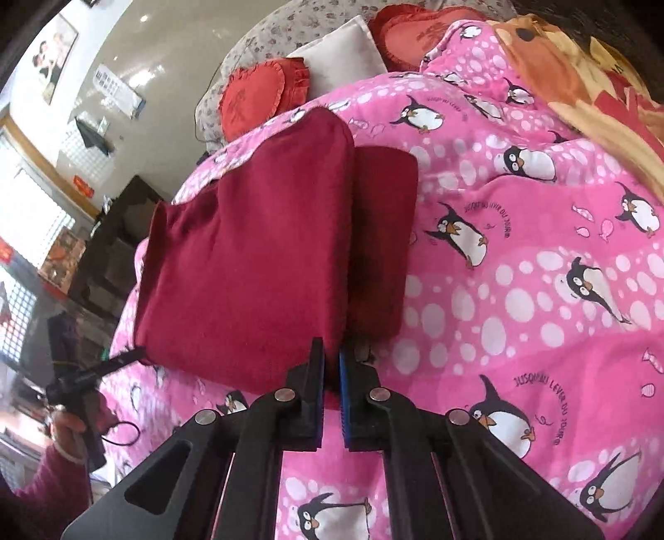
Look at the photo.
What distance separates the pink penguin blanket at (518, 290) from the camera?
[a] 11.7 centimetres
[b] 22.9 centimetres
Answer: a
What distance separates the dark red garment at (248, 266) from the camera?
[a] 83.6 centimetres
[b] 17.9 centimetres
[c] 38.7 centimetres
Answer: b
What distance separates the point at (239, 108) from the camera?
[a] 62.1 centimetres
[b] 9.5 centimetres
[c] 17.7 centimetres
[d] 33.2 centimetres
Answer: a
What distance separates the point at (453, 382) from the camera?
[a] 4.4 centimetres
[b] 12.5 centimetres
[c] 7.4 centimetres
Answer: b
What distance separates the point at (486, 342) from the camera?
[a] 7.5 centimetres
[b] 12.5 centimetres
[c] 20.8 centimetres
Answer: b
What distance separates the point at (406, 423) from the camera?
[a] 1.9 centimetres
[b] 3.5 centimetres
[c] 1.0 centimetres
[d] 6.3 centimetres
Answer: d
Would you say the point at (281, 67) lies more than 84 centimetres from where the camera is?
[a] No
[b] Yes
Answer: a
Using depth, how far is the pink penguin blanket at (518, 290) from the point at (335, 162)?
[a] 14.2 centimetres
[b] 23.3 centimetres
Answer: a
